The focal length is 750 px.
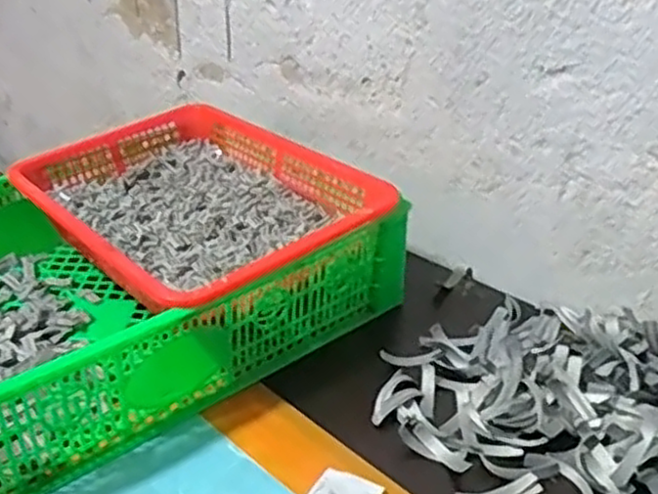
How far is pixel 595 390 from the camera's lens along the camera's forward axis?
558 millimetres

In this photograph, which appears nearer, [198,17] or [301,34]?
[301,34]

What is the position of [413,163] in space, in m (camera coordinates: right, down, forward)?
(0.077, -0.078, 0.723)

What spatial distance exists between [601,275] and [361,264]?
195 millimetres

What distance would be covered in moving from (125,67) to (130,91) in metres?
0.058

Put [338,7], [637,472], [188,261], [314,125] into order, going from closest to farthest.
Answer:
[637,472]
[188,261]
[338,7]
[314,125]

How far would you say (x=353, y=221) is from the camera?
572mm

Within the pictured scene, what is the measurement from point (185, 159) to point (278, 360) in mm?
255

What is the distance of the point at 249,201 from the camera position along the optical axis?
0.684 metres

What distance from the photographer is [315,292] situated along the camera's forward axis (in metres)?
0.601

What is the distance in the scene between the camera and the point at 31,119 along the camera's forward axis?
1.270m

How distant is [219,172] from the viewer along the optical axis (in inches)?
28.44

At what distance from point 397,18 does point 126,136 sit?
0.284 metres

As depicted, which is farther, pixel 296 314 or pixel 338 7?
pixel 338 7

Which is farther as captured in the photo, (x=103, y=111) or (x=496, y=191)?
(x=103, y=111)

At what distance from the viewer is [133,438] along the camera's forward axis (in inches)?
20.30

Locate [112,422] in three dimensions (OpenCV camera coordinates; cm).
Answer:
(-15.1, 12.2, 50.1)

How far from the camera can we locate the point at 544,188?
64.6 centimetres

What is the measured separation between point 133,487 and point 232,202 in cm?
29.5

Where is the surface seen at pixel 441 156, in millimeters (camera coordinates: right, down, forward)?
(100, -82, 699)

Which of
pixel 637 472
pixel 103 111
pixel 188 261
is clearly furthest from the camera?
pixel 103 111

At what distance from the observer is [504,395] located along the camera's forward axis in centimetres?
56.0

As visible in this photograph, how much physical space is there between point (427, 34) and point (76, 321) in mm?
389
